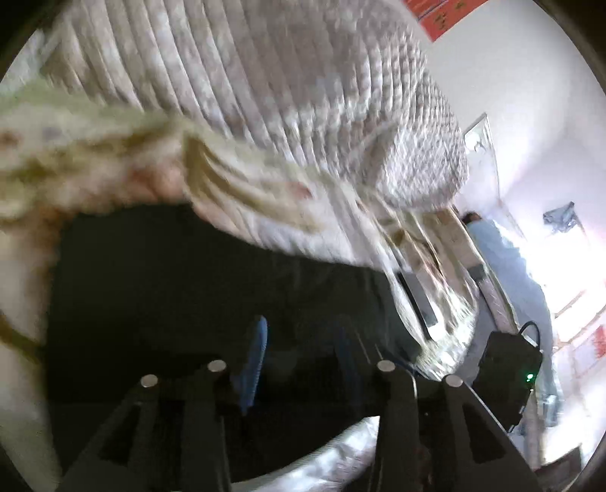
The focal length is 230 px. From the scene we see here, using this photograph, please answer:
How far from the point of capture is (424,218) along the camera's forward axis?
0.881 meters

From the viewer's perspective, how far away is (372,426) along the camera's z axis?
0.217 meters

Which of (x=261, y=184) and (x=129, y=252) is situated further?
(x=261, y=184)

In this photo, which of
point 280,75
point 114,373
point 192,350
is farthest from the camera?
point 280,75

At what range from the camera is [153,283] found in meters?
0.150

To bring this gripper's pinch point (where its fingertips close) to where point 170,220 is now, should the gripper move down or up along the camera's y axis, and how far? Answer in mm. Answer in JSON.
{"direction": "up", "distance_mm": 70}

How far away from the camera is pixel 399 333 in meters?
0.303

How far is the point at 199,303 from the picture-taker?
16.8 cm

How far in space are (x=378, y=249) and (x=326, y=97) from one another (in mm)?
328

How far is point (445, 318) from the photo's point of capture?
0.499 metres

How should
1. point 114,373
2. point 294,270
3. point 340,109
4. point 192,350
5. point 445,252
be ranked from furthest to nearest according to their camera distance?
1. point 445,252
2. point 340,109
3. point 294,270
4. point 192,350
5. point 114,373

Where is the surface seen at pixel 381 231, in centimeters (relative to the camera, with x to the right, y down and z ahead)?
(19.9, -7.1, 53.7)

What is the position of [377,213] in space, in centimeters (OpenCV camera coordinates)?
(20.8, -12.4, 58.5)

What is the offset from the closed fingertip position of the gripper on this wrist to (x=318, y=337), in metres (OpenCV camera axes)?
(0.019, 0.040, 0.087)

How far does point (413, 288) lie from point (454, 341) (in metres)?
0.230

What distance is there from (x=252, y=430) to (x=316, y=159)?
574 millimetres

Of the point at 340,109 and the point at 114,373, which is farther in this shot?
the point at 340,109

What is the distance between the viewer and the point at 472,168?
1245mm

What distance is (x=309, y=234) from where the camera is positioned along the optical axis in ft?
1.133

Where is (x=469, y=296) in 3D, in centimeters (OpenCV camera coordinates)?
(69.6, 14.8, 75.8)

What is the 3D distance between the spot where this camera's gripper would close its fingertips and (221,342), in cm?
7.1

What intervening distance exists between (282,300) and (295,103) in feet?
1.274

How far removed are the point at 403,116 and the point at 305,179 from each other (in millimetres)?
334

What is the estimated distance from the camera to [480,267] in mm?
808

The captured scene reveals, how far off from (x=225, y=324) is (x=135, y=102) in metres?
0.410

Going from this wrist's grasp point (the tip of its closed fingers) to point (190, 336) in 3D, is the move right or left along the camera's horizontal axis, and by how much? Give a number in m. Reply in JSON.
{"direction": "left", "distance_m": 0.078}

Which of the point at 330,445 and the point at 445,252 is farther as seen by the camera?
the point at 445,252
